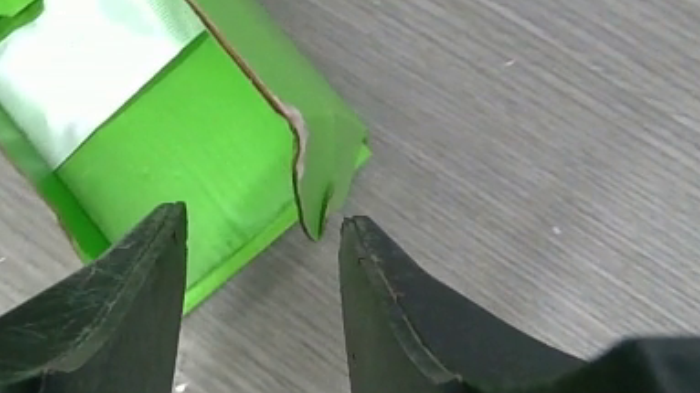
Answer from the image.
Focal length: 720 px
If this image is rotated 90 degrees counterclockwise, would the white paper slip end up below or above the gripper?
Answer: Below
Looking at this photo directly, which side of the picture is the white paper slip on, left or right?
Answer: Left
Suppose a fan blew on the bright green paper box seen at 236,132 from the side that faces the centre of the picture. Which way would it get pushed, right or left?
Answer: Left
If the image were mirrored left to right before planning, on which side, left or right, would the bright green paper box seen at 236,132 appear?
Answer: Right
